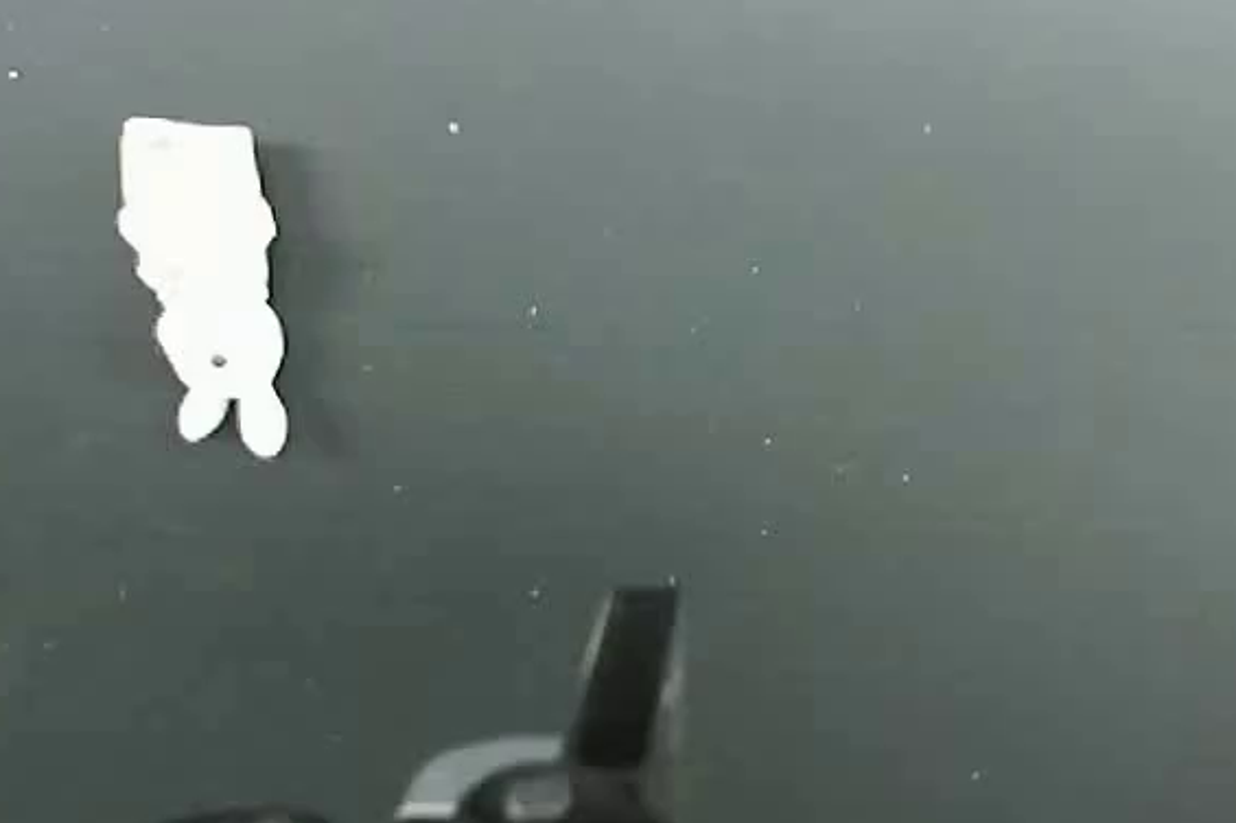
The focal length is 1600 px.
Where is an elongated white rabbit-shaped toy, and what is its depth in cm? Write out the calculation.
Location: (204, 272)
Edge pixels: (189, 124), (213, 434)
Span in the image = sqrt((213 - 189)^2 + (434 - 124)^2) = 311 px
True span: about 9.4 cm
Depth = focal length * true span / span in the image = 1600 * 9.4 / 311 = 48.4 cm
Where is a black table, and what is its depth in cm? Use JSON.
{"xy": [946, 226], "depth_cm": 51.4}
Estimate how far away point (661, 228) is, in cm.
49.8
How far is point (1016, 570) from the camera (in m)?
0.559
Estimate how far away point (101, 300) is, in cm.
47.6
